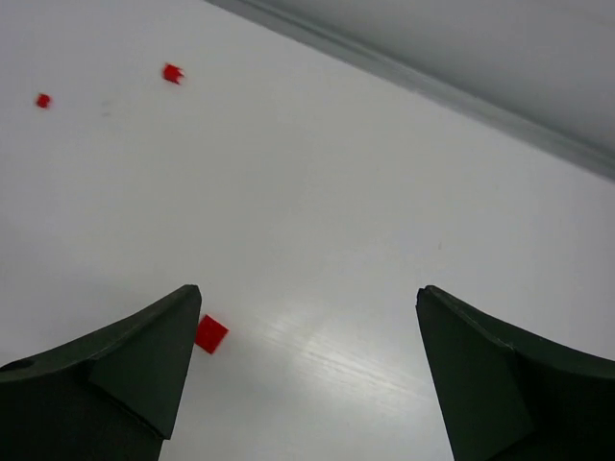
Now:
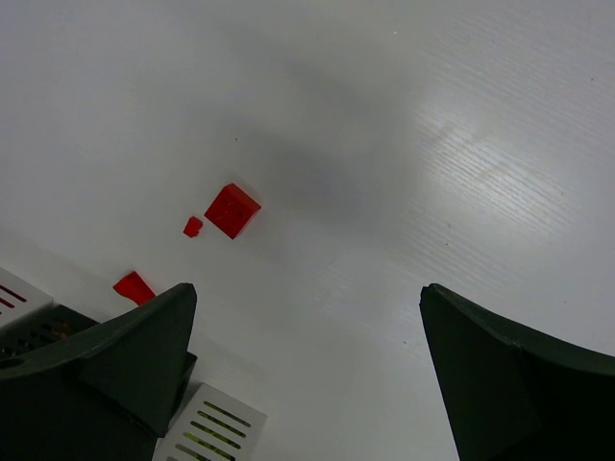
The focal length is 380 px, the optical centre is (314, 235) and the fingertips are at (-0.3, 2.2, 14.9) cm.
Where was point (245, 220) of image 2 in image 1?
[219, 340]
